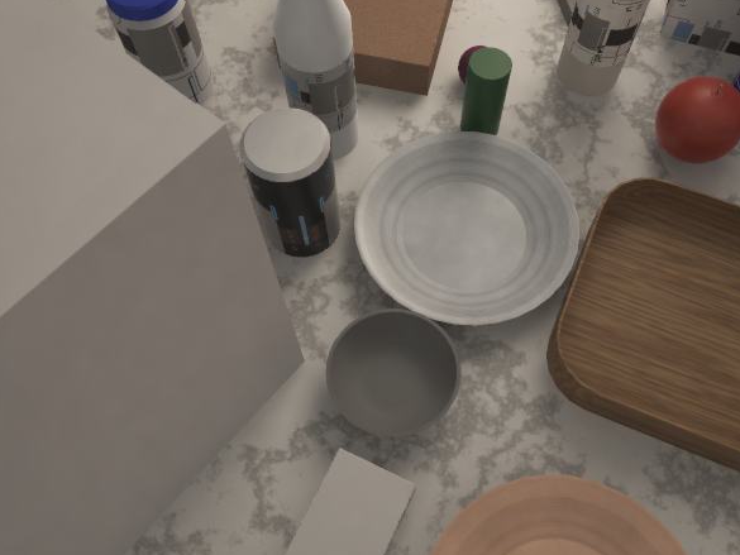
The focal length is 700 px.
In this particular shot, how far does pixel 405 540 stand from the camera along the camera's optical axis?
0.50 m

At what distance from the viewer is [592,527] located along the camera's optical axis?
493mm

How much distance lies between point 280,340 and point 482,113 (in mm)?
278

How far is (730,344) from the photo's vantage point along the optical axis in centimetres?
55.8

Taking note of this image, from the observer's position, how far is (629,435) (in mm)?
531

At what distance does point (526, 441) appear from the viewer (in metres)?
0.53

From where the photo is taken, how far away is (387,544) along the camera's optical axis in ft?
1.57

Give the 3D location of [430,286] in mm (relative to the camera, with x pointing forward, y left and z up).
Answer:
(585, -51, -8)

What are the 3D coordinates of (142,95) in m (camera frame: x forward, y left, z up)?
(0.311, 0.098, 0.079)

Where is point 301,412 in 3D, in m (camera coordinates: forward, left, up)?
(0.547, 0.053, -0.105)

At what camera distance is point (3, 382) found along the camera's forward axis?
0.29 m

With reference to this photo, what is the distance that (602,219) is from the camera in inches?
24.17

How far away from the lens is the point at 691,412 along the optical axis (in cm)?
53.4
